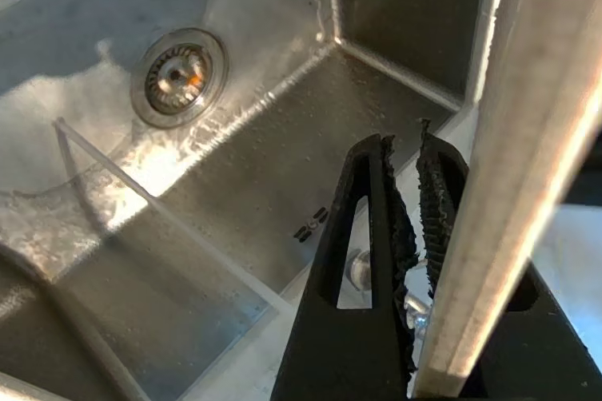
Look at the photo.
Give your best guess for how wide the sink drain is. around 4.5 inches
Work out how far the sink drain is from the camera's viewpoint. around 21.3 inches
